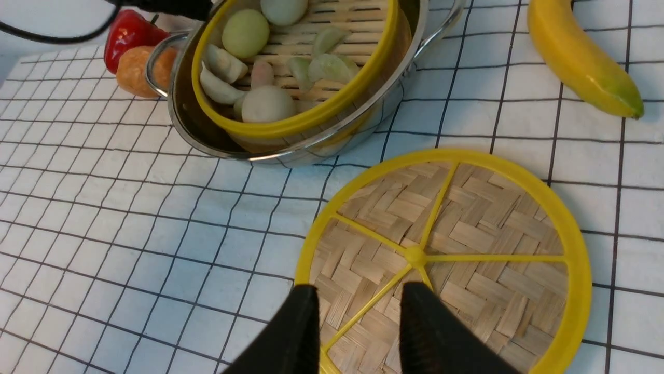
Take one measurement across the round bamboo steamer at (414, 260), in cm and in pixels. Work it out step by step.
Actual size ≈ 21.7 cm
Edges: (299, 260), (589, 261)
Size in pixels = √((589 − 299)² + (261 − 260)²) = 290 px
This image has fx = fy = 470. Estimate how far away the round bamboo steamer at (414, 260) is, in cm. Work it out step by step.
Distance = focal length × actual size / size in pixels = 470 × 21.7 / 290 = 35.2 cm
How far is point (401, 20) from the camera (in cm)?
44.1
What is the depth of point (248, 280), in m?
0.437
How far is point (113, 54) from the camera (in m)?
0.612
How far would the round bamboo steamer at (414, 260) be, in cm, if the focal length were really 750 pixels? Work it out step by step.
Distance = focal length × actual size / size in pixels = 750 × 21.7 / 290 = 56.1 cm
